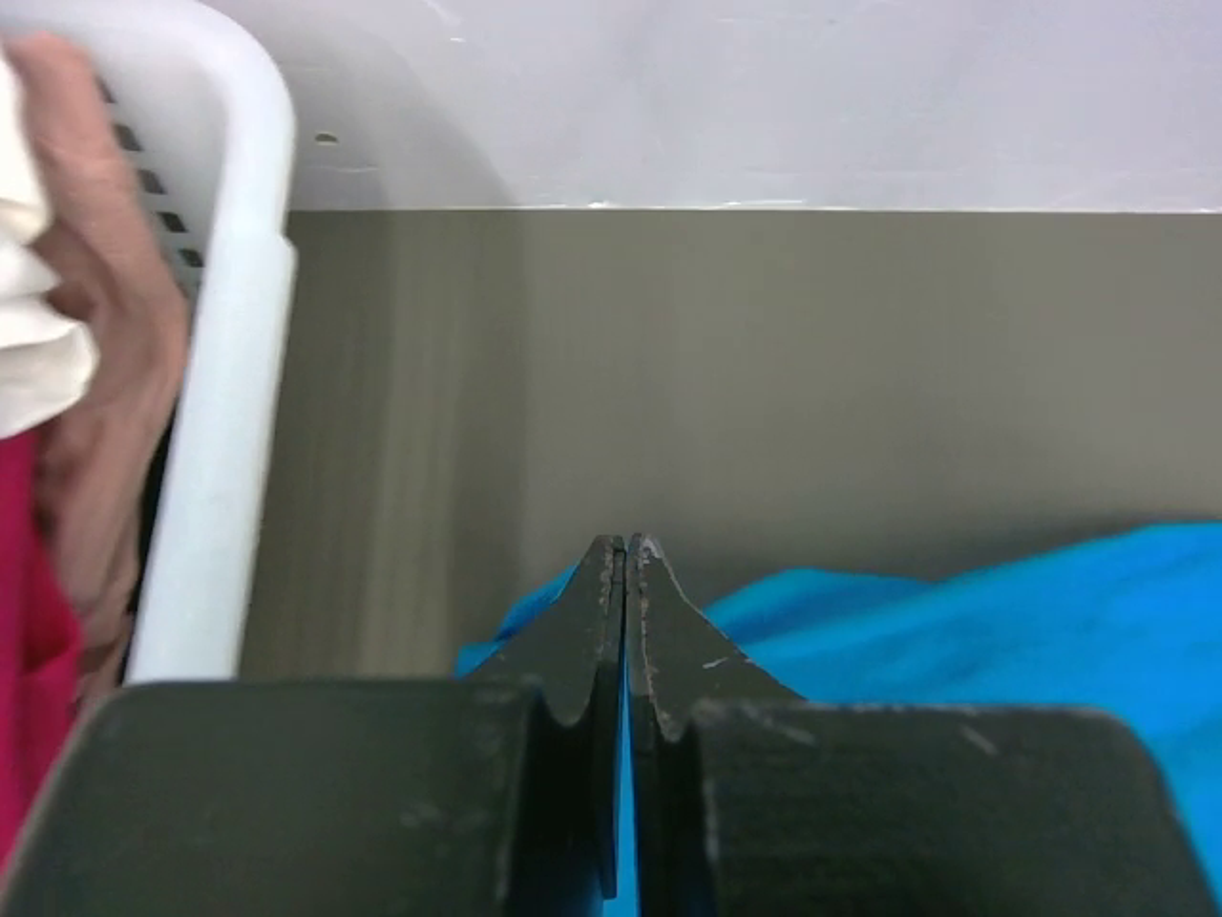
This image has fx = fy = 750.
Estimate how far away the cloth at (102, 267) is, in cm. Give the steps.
True size ≈ 14.3 cm
Opposite edges: (90, 64), (126, 633)
Size in the image = sqrt((126 - 90)^2 + (633 - 64)^2) = 570 px
Distance from the camera = focal length * true size / size in the image = 750 * 14.3 / 570 = 18.8 cm
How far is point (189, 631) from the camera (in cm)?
13.0
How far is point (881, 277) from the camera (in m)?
0.278
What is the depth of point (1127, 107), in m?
0.241
